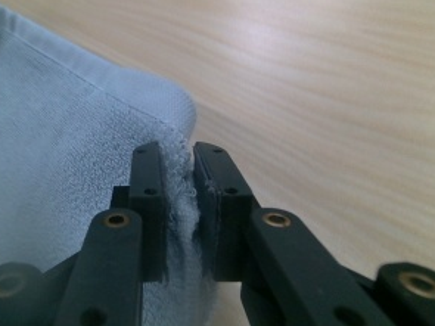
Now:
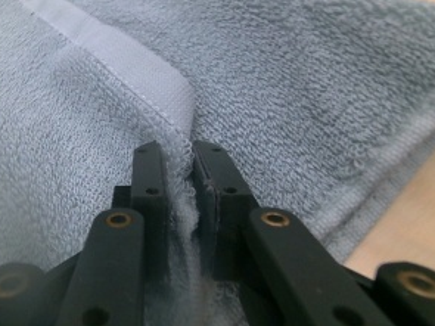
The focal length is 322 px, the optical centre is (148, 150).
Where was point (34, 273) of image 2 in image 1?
on the gripper
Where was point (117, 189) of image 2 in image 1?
on the gripper
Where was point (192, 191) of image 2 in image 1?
moved
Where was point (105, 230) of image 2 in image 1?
on the gripper
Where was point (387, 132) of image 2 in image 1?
hidden
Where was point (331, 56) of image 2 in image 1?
hidden
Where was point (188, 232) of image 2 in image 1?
moved
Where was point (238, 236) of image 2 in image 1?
on the gripper
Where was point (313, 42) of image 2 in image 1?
hidden
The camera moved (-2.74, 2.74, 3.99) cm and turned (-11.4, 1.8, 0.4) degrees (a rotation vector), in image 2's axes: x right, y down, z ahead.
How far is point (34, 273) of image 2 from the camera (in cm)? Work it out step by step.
Same point in image 1: it moves with the camera, so can't triangulate
Estimated depth ~ 5.8 cm
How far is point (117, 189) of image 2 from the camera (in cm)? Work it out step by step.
Same point in image 1: it moves with the camera, so can't triangulate
Estimated depth ~ 8.5 cm
